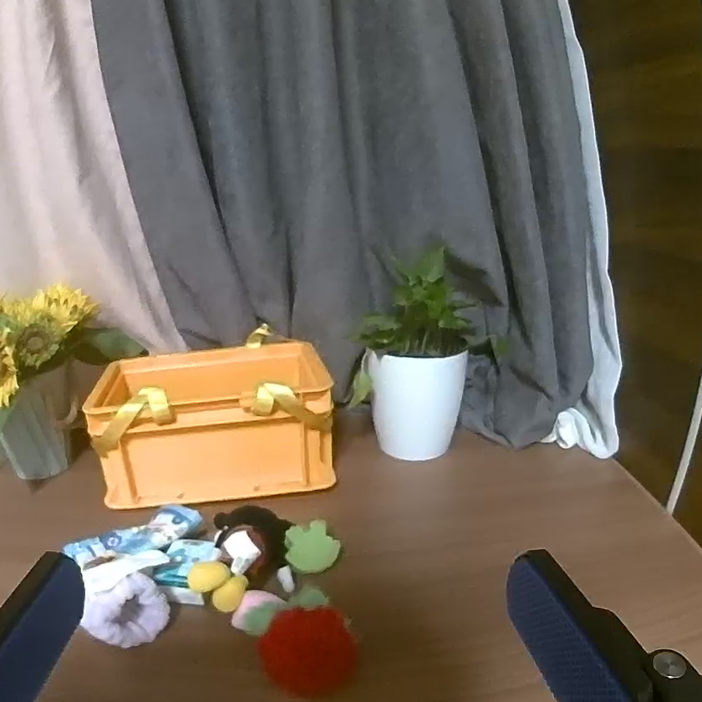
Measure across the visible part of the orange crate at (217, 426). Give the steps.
Real span ≈ 28.3 cm
Opposite edges: (90, 440), (333, 411)
Apparent span = √((333 − 90)² + (440 − 411)²) = 245 px
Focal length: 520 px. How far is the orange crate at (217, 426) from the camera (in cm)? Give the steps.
Distance = focal length × real span ÷ apparent span = 520 × 28.3 ÷ 245 = 60.1 cm
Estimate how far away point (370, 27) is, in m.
0.600
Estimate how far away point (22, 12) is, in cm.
53.2
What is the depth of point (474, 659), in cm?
37.8
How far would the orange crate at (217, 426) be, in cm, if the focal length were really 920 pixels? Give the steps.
Distance = focal length × real span ÷ apparent span = 920 × 28.3 ÷ 245 = 106.3 cm
